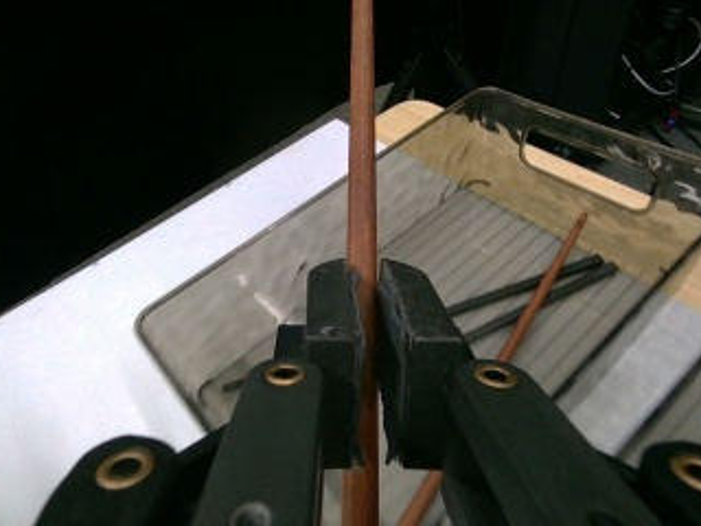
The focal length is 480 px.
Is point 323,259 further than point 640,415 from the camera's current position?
Yes

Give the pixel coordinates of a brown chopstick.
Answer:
(360, 165)

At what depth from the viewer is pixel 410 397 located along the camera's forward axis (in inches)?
2.93

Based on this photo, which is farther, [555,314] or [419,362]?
[555,314]

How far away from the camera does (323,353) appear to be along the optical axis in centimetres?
7.2

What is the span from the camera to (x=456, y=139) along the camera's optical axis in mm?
328

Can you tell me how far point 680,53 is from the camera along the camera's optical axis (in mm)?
1292

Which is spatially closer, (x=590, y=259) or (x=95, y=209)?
(x=590, y=259)

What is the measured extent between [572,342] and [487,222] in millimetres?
103

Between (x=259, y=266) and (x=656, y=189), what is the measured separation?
22.0 cm

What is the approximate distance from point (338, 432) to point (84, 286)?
0.335 metres

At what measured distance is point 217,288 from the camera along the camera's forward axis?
247 millimetres

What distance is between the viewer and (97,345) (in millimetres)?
306

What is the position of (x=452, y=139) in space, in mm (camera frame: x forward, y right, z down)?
(324, 67, -83)

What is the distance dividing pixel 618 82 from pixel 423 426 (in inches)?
55.81

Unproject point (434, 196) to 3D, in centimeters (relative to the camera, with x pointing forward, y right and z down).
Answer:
(34.7, 6.0, -4.8)

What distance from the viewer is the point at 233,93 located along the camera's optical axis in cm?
77.7

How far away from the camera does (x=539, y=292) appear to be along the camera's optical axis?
0.286m
